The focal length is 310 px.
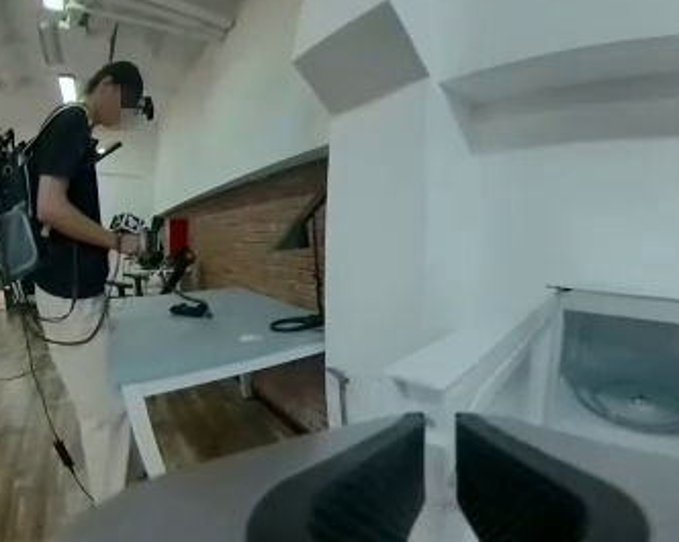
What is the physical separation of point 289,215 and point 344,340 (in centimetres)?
84.7

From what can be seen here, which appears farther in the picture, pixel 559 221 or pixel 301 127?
pixel 301 127

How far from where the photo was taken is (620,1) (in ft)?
0.96

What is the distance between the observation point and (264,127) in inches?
56.98

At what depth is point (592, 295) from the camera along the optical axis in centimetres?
32.2

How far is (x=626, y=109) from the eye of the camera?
421 mm

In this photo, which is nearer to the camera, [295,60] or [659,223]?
[659,223]

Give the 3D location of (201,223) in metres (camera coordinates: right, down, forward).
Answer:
(-1.275, -0.416, 2.893)

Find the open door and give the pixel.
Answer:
(487, 356)

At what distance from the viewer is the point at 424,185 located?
0.67m

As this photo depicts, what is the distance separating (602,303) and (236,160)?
1827mm

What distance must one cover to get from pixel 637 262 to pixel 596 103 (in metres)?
0.38

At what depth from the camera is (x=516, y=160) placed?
2.134 ft

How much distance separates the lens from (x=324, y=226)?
1.28 m

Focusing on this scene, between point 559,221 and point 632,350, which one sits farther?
point 559,221

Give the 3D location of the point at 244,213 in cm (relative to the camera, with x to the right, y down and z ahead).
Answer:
(-61.7, -36.0, 204.0)

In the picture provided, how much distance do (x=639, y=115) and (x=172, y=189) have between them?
374.1 centimetres

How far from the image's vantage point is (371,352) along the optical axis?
2.742ft
